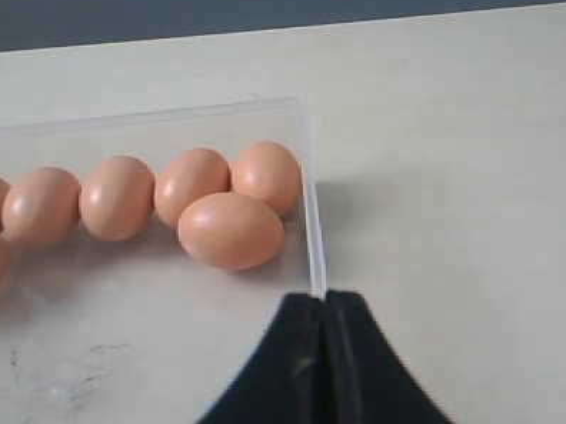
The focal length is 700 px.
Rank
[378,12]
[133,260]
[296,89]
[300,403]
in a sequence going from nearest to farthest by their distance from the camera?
[300,403]
[133,260]
[296,89]
[378,12]

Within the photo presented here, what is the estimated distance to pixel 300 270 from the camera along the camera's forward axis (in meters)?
0.390

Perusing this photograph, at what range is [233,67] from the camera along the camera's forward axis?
24.56 inches

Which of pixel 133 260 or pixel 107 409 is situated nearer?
pixel 107 409

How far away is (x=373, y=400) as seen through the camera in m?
0.084

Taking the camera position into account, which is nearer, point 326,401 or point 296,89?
point 326,401

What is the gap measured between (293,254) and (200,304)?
5.8cm

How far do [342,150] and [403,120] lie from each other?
0.188 ft

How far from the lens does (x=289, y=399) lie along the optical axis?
8.5cm

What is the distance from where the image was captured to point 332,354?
0.316 feet

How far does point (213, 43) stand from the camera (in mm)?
675

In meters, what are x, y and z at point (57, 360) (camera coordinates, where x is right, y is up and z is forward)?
(-0.111, -0.073, 0.366)

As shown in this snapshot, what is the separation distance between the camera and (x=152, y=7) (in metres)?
1.008

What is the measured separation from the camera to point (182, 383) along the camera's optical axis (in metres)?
0.341

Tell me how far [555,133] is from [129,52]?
1.345ft

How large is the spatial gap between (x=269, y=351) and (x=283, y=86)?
502 mm

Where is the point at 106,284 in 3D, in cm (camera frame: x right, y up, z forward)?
(-9.7, -4.0, 40.5)

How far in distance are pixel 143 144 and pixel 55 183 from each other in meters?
0.068

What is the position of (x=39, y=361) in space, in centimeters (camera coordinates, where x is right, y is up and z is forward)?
(-12.0, -7.3, 36.8)

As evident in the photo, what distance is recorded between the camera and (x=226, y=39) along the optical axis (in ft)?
2.233

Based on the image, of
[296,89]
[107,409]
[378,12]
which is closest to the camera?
[107,409]

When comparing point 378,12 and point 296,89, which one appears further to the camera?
point 378,12

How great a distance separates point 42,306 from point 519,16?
0.481m
